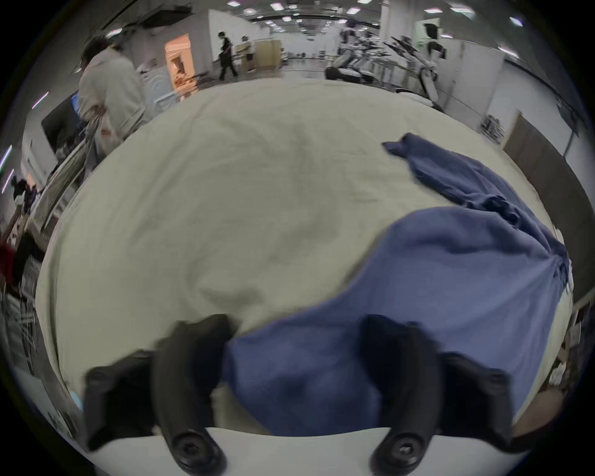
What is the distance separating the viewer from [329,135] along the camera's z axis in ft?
0.69

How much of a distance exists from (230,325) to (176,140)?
0.32m

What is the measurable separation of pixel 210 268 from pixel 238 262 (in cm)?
2.1

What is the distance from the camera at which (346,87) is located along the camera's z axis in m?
0.47

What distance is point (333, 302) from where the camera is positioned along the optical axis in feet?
0.39

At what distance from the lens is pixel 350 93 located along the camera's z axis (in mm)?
400

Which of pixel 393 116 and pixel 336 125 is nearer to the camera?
pixel 336 125

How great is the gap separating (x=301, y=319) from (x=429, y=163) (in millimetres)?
230

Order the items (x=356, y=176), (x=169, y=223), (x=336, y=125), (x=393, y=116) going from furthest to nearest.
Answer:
(x=393, y=116)
(x=336, y=125)
(x=356, y=176)
(x=169, y=223)

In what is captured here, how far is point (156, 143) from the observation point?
24.0 centimetres

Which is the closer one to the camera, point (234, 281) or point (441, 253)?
point (234, 281)

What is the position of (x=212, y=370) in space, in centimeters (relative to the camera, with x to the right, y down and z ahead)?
(-5.6, 8.7, 8.5)

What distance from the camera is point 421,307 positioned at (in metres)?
0.12

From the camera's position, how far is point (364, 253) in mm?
115

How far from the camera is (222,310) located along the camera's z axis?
95 mm

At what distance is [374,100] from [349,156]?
40.7 centimetres

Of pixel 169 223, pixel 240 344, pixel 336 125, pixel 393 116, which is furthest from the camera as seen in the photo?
pixel 393 116

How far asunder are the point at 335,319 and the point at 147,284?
0.478 feet

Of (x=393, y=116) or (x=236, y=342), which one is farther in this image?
(x=393, y=116)

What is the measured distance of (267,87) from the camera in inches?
17.32

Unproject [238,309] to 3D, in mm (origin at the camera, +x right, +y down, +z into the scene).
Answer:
(-35, 42, 95)

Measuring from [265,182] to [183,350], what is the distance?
6.00 inches

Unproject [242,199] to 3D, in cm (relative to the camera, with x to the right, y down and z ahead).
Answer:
(-4.7, -3.3, 14.3)
